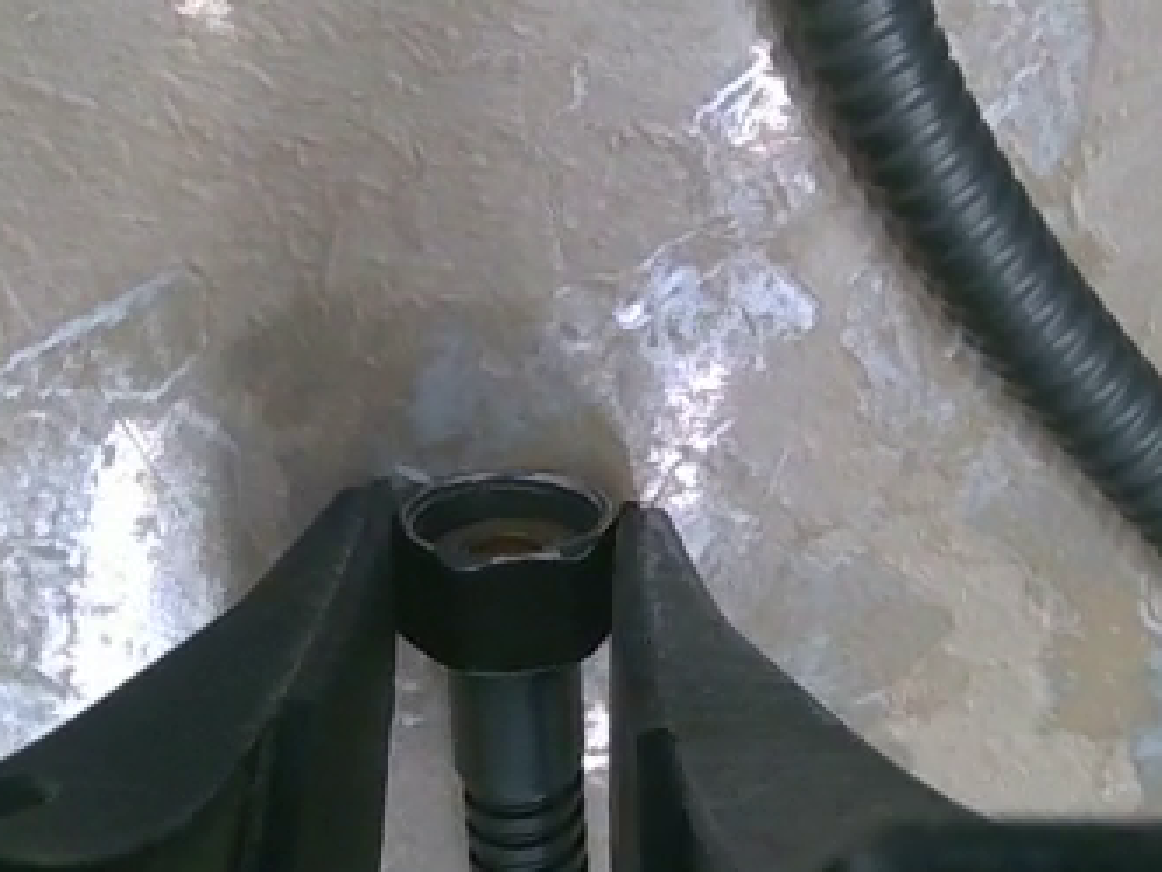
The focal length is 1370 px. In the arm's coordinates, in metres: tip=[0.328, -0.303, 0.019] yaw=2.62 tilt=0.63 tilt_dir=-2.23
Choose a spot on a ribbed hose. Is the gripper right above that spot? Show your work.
Ribbed hose: at (873, 50)
Going straight down, the gripper lands at: (503, 530)
Error right in the picture ≈ 0.036 m
Error up in the picture ≈ 0.051 m
Picture right, in the arm's axes = (cos(yaw), sin(yaw)) = (cos(2.62), sin(2.62)) = (-0.867, 0.498)
Picture up, in the arm's axes = (-sin(yaw), cos(yaw)) = (-0.498, -0.867)
Move = error right × picture right + error up × picture up = 0.036 × (-0.867, 0.498) + 0.051 × (-0.498, -0.867) = (-0.057, -0.026) m
Goal = tip + move = (0.328, -0.303) + (-0.057, -0.026) = (0.271, -0.329) m
Length of the move = √((-0.057)² + (-0.026)²) = 0.063 m
Lined up (within 0.02 m)? 0.063 ≥ 0.02, so no
